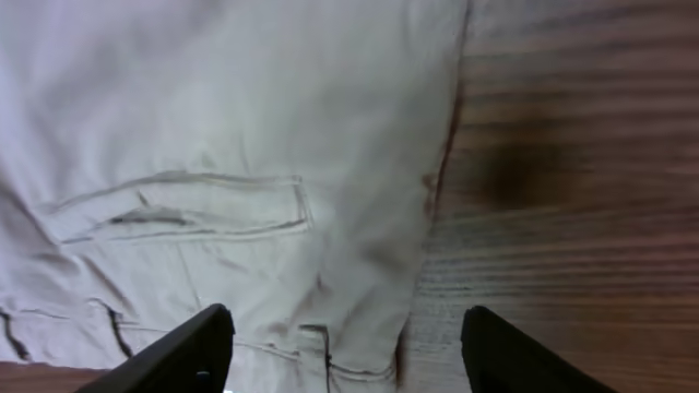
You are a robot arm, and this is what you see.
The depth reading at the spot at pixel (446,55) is 11.7 centimeters.
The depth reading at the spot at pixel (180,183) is 15.7 centimeters.
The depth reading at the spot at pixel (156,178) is 16.0 centimeters.
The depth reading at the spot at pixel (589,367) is 13.0 centimeters.
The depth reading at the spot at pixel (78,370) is 23.2 centimeters.
